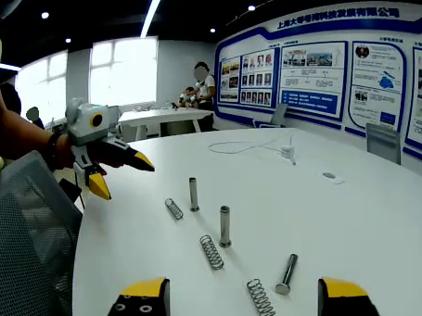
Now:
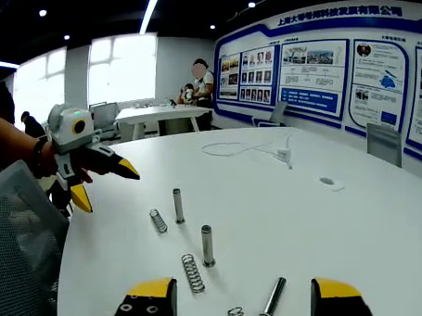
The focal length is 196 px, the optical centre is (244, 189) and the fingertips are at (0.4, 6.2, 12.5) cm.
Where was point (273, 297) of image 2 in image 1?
[287, 270]
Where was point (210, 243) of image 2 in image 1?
[227, 224]
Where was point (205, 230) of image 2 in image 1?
[224, 210]
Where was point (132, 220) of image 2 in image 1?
[147, 209]
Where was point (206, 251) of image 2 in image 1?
[223, 232]
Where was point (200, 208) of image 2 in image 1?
[212, 199]
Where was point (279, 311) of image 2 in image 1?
[294, 285]
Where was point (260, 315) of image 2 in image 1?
[277, 286]
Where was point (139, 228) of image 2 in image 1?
[155, 216]
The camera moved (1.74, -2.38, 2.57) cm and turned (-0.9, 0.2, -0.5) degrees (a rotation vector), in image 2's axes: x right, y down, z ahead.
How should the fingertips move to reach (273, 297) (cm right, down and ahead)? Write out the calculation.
Same point in image 1: (287, 270)
Lens distortion: too large to triangulate
Depth ≈ 18.5 cm
Right of the camera ≈ 3.0 cm
Down from the camera ≈ 11.4 cm
Offset = (right, down, depth) - fingertips = (3.0, 11.4, 18.5) - (0.4, 6.2, 12.5) = (2.6, 5.2, 6.0) cm
If I closed now, would that point be between the fingertips? no
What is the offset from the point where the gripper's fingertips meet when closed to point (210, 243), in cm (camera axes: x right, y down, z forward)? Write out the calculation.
Same point in image 1: (227, 224)
Lens distortion: too large to triangulate
Depth ≈ 21.5 cm
Right of the camera ≈ -4.0 cm
Down from the camera ≈ 6.1 cm
Offset = (right, down, depth) - fingertips = (-4.0, 6.1, 21.5) - (0.4, 6.2, 12.5) = (-4.4, -0.1, 9.0) cm
If I closed now, would that point be between the fingertips? no
